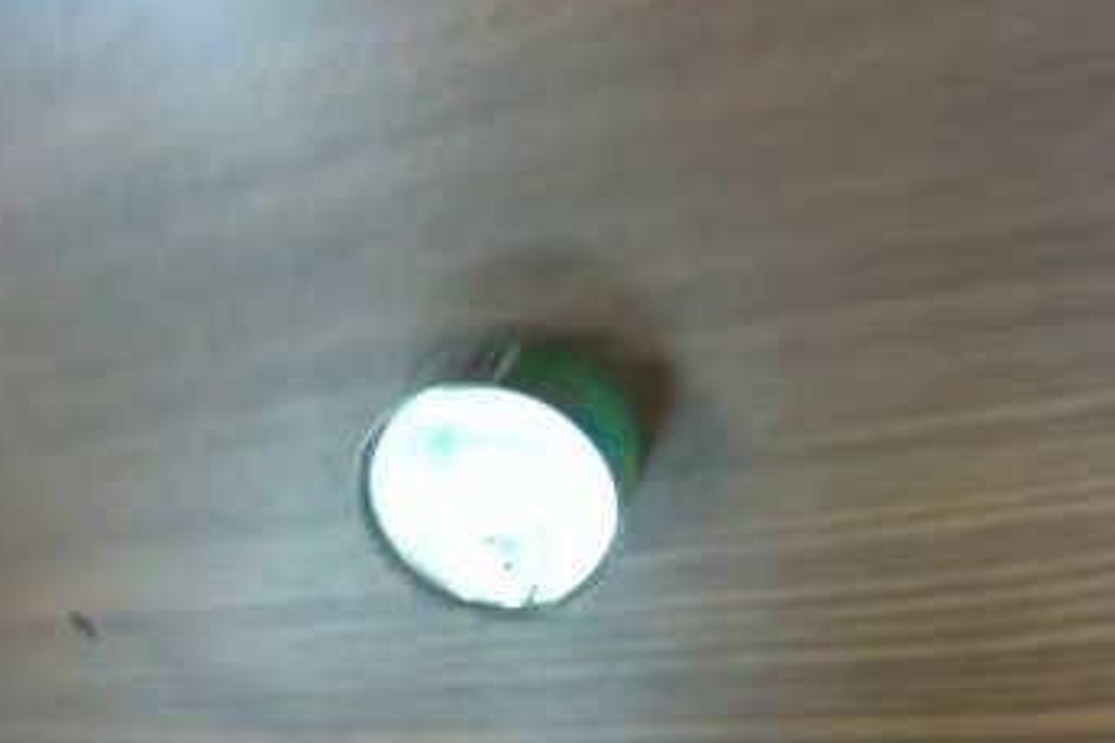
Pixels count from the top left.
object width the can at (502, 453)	7.7 centimetres
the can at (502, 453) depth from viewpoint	26.9 centimetres
